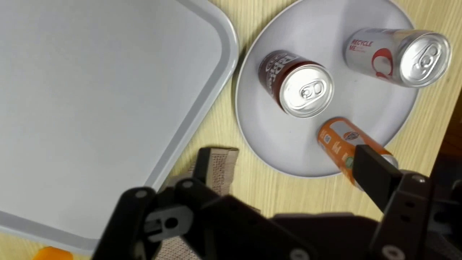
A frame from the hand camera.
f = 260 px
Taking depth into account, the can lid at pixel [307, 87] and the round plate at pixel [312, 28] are 12.2 centimetres apart.
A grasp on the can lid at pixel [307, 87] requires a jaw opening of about 5.4 centimetres.
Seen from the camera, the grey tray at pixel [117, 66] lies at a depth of 32.2 centimetres.
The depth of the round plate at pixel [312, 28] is 33.4 centimetres.
